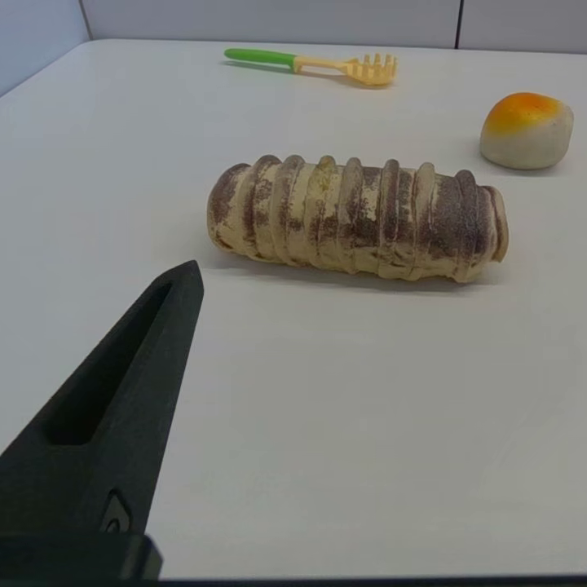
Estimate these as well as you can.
the striped bread roll at (357, 218) length	16.0 centimetres.
width across the striped bread roll at (357, 218)	5.9 centimetres.
the striped bread roll at (357, 218) z distance from camera	26.7 centimetres.
